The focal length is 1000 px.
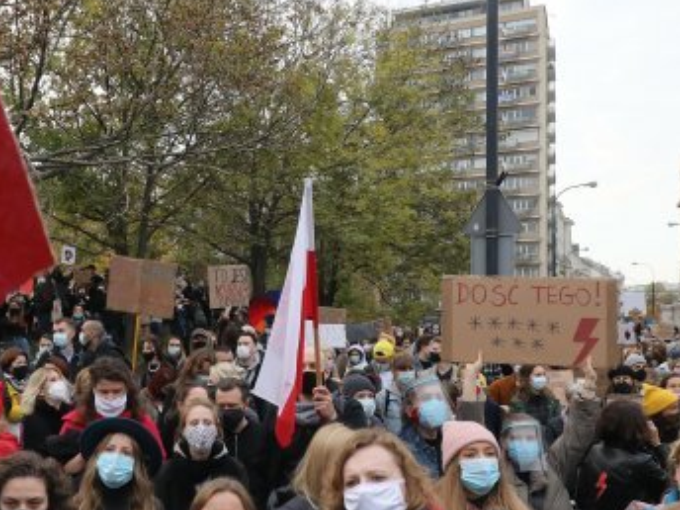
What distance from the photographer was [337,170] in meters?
27.4

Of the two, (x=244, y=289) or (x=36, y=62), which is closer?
(x=36, y=62)

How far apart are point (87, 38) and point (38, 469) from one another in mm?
10696

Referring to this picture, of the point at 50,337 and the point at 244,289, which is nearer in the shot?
the point at 50,337

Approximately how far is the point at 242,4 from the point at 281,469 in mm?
9980

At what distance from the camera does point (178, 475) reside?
5637 mm

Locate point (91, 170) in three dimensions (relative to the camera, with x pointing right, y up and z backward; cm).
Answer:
(-517, 175, -2049)

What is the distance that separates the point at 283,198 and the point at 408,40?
24.9ft

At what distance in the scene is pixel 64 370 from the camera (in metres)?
8.48

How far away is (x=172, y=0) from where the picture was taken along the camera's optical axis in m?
14.2

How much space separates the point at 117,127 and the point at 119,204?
4.09 metres

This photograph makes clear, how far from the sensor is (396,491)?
361 cm

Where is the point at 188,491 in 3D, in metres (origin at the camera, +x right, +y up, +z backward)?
(-0.87, -1.35, -5.63)

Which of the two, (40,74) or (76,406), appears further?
(40,74)

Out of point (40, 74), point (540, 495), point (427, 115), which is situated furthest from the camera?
point (427, 115)

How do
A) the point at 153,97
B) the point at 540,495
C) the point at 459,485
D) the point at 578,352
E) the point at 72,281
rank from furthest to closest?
1. the point at 72,281
2. the point at 153,97
3. the point at 578,352
4. the point at 540,495
5. the point at 459,485

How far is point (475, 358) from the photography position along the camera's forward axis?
8.94 metres

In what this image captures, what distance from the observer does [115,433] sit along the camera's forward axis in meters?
4.63

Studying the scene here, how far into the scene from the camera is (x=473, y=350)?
8.92m

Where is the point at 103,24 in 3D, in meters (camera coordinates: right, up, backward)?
(-3.26, 3.17, -13.66)

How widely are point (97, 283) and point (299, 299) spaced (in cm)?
1312

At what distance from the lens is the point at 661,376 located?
12.3m

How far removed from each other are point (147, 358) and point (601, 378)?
6.04 meters
